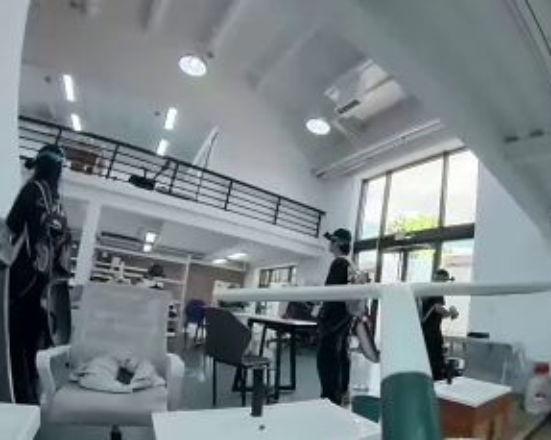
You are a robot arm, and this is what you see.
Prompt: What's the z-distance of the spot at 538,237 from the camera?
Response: 114.1 inches

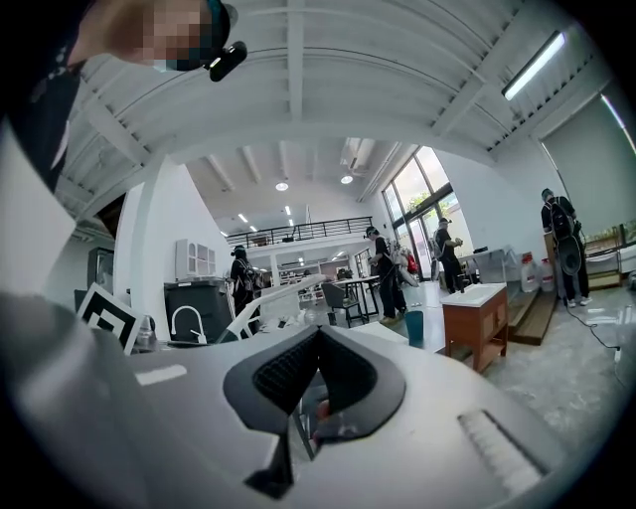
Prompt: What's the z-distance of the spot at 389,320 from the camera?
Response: 83.1 inches

